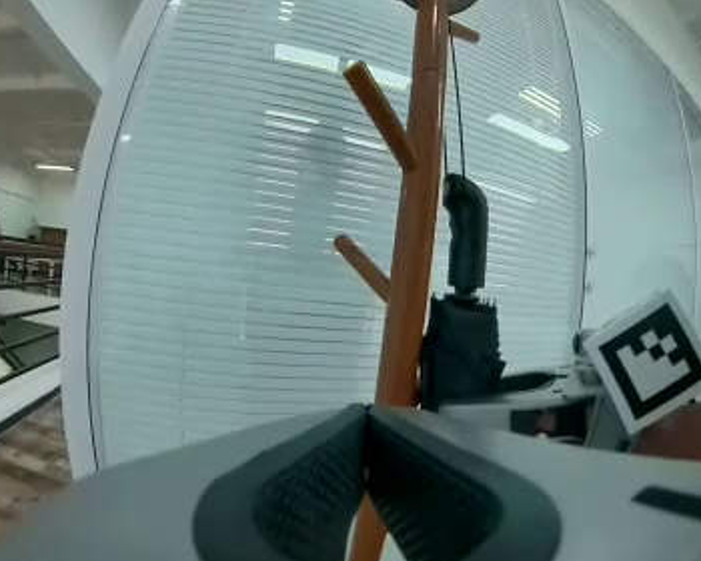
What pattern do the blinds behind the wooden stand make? Thin horizontal lines
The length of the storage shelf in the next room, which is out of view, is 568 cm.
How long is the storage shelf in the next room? The storage shelf in the next room is 568 cm long.
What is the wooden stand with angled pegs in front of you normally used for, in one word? Hanging
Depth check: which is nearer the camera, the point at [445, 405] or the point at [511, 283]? point at [445, 405]
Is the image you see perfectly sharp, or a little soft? The image is a little soft, without crisp fine detail.
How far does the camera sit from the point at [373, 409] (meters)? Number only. 0.106
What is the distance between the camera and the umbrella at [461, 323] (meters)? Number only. 0.238
